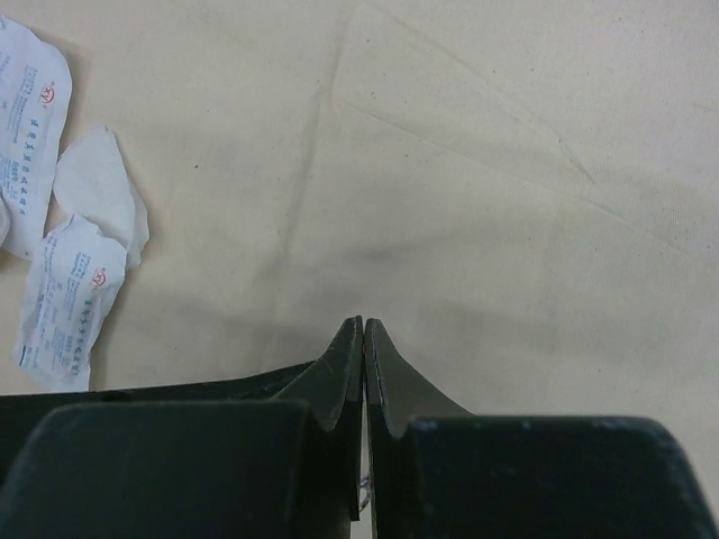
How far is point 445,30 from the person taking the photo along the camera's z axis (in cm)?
17.9

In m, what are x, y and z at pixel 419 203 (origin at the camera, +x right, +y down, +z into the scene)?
(0.023, -0.033, 0.198)

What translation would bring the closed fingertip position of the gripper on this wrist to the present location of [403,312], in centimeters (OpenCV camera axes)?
(1.8, -0.1, 6.3)

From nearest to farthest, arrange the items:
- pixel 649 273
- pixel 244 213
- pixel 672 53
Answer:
pixel 672 53
pixel 649 273
pixel 244 213

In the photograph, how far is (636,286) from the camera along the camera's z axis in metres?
0.191

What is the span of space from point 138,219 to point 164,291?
4.0 centimetres

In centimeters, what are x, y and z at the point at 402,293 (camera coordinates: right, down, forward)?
(1.6, 0.8, 21.0)

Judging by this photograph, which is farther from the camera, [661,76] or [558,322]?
[558,322]

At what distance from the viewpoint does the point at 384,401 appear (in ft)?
0.262

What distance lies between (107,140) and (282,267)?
108 mm

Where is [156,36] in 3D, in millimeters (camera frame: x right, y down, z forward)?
(-97, -110, 201)

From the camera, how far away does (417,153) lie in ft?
0.634

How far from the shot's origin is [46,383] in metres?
0.257

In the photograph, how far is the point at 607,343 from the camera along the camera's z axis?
199mm

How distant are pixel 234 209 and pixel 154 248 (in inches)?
1.98

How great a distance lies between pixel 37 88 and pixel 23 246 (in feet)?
0.276

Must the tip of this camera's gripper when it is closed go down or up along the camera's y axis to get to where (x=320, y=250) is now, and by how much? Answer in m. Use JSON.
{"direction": "up", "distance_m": 0.030}

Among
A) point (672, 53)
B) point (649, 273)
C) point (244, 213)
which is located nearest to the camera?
point (672, 53)

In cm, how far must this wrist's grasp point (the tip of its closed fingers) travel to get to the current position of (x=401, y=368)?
5.2

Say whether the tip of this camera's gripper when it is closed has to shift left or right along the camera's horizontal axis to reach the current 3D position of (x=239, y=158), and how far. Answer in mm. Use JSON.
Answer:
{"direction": "left", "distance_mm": 59}

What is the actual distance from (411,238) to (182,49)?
0.136 meters

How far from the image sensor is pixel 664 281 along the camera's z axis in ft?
0.618

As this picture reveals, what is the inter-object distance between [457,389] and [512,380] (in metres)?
0.027

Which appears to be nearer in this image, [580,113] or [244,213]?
[580,113]

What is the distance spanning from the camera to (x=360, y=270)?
0.693 feet

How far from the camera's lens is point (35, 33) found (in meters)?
0.210
